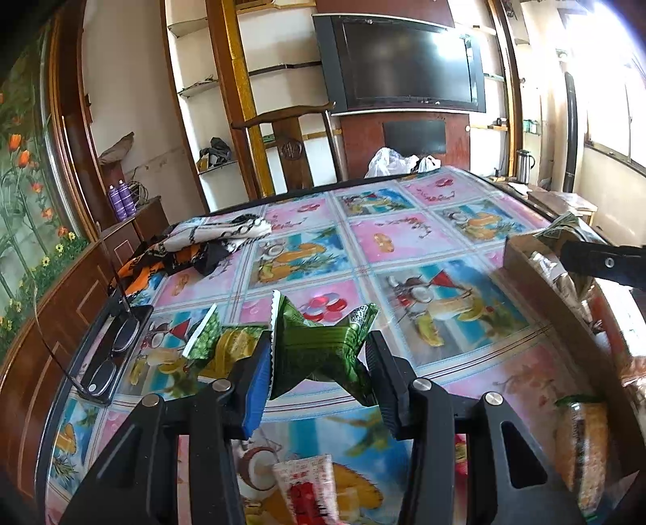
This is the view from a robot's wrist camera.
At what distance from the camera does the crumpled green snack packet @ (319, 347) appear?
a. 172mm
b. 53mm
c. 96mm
c. 96mm
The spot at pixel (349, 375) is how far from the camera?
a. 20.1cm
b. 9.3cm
b. 9.3cm
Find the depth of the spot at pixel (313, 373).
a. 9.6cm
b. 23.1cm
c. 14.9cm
a. 9.6cm
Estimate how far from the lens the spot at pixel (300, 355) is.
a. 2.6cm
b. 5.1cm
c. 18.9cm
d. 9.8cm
d. 9.8cm
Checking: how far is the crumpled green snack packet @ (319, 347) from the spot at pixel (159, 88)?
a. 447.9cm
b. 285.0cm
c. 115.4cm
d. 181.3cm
d. 181.3cm
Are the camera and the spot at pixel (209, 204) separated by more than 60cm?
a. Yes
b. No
a. Yes
